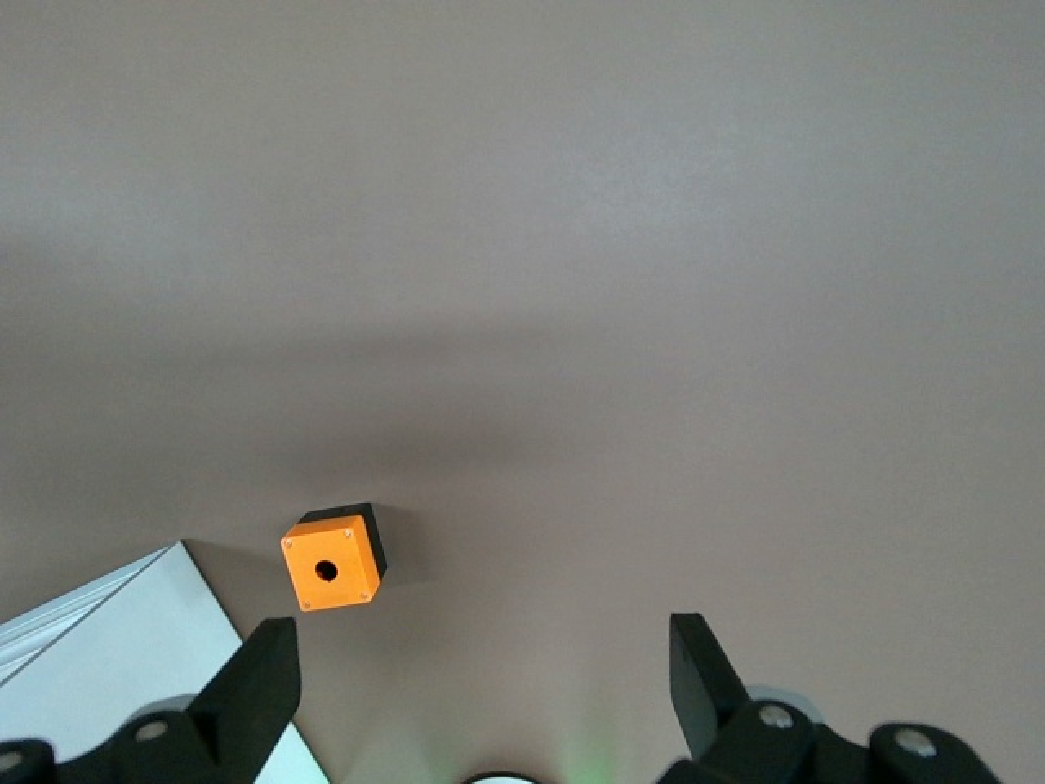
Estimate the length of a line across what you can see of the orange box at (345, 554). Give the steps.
Actual size ≈ 8.8 cm
Edges: (288, 569), (380, 546)
Size in pixels = sqrt((380 - 288)^2 + (569 - 546)^2) = 95 px
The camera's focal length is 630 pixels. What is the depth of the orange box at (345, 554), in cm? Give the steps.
Depth = focal length * actual size / size in pixels = 630 * 8.8 / 95 = 58.4 cm
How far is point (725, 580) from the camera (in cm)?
64.4
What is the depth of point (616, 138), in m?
0.552
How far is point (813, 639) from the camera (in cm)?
65.6
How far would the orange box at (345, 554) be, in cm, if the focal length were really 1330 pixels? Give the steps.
Depth = focal length * actual size / size in pixels = 1330 * 8.8 / 95 = 123.2 cm
